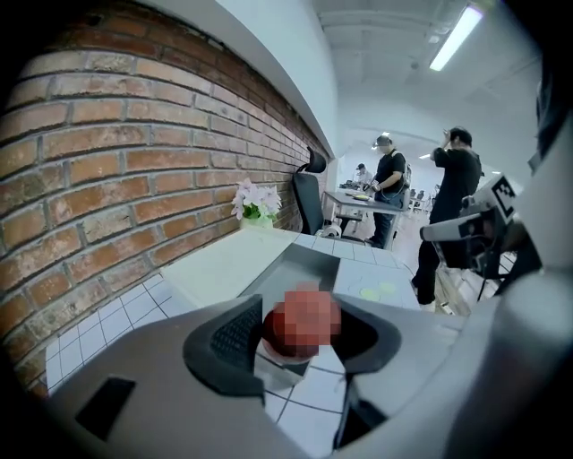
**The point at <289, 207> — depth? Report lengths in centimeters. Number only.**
102.6

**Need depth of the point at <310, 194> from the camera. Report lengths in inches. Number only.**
39.7

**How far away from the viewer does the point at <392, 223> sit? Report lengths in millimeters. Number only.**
1572

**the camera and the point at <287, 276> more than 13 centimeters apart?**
yes

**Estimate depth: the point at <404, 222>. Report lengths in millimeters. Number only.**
3458

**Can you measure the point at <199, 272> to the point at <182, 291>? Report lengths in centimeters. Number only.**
4.6

